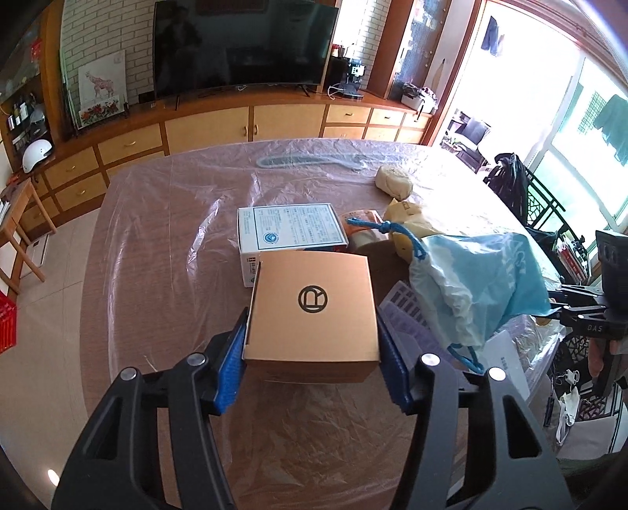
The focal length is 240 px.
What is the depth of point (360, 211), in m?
0.202
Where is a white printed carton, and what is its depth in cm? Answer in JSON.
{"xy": [291, 228], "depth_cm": 17.3}
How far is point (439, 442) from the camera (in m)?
0.041
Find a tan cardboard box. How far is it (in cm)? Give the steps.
Position in the image: (312, 306)
Opposite edges: (249, 315), (375, 318)
Size in the image = √((375 − 249)² + (318 − 315)²) = 126 px
True size ≈ 5.4 cm
Distance = focal length × true size ÷ size in the image = 240 × 5.4 ÷ 126 = 10.3 cm
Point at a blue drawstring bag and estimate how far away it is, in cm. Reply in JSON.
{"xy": [483, 283], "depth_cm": 12.8}
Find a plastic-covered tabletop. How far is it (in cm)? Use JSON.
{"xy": [165, 251], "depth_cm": 19.0}
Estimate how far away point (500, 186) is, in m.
1.474
